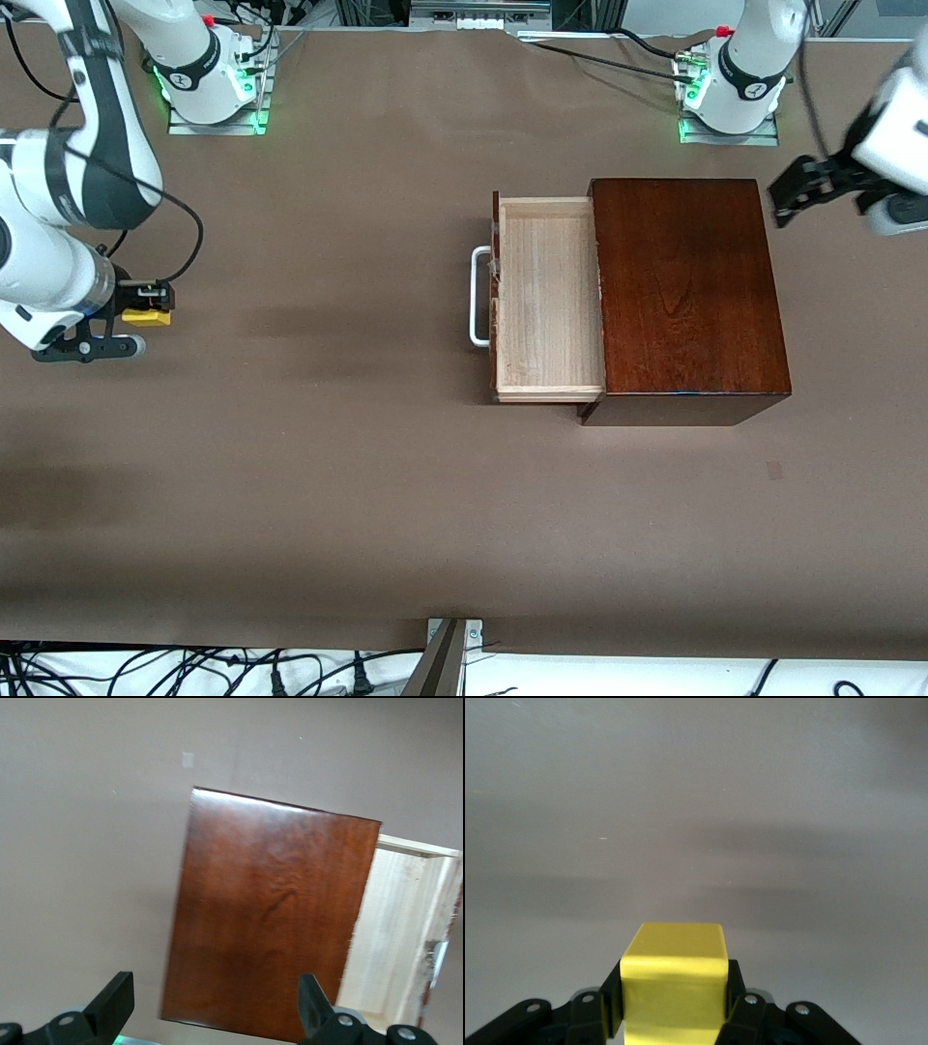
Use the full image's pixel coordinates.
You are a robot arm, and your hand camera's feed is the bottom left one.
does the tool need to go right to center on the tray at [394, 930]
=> Yep
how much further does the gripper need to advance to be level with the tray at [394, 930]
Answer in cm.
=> Approximately 31.8 cm.
